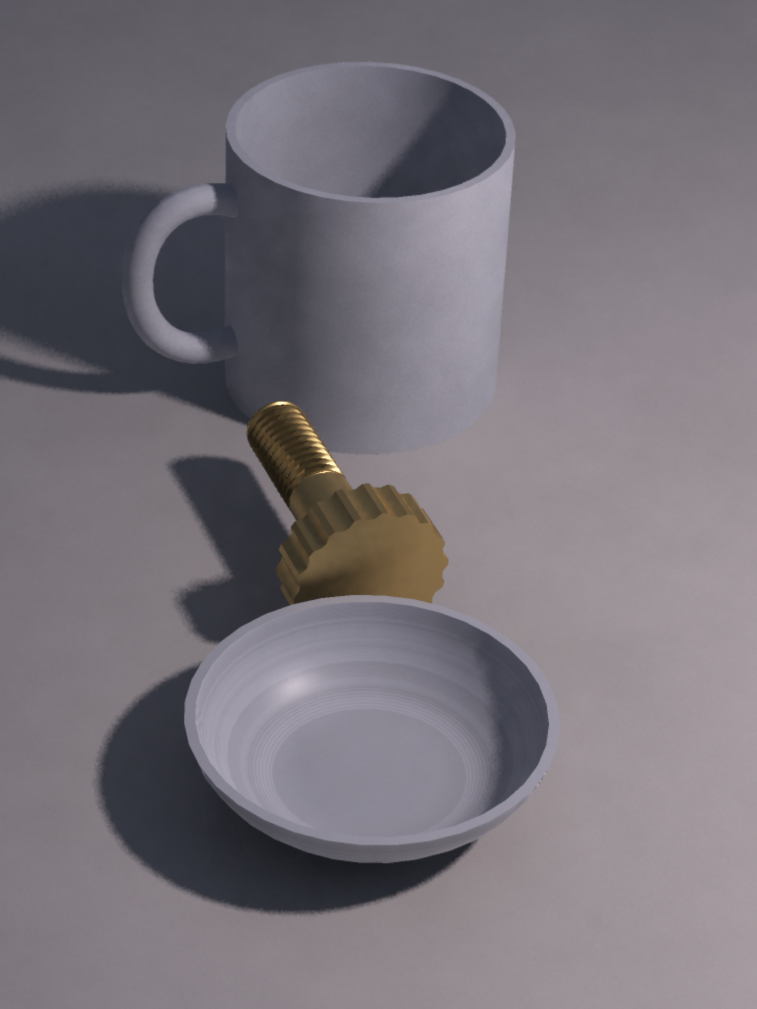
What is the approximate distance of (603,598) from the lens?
79.0cm

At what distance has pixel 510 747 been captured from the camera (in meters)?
0.719

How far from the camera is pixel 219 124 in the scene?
1.017 m

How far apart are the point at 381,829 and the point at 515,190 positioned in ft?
1.162

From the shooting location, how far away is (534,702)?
2.354ft

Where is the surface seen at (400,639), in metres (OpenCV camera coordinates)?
(0.006, 0.039, 0.745)

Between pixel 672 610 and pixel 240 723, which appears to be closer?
pixel 240 723

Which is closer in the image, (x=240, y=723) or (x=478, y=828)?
(x=478, y=828)

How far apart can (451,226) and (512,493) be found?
0.089 metres

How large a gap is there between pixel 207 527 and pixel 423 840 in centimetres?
17.6

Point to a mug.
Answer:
(350, 269)

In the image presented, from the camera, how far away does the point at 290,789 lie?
71.1cm

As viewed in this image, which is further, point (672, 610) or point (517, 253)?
point (517, 253)

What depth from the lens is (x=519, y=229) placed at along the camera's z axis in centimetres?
96.2

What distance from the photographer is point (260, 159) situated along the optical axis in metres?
0.859

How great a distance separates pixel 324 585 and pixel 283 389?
4.34 inches

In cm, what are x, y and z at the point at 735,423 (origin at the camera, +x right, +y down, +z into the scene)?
(11.9, -2.7, 86.7)

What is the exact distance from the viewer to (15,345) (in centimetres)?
88.8
